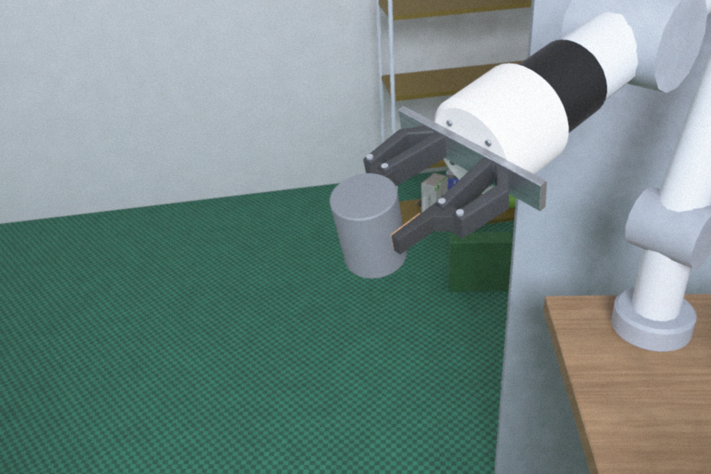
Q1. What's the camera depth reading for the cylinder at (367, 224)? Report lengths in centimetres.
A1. 38.4 centimetres

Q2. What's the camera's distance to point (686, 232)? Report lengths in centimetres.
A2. 72.8 centimetres

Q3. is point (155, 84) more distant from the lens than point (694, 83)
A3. yes

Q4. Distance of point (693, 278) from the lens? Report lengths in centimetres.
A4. 112.8 centimetres

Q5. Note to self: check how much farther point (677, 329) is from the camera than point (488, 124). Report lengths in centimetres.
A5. 38.2 centimetres

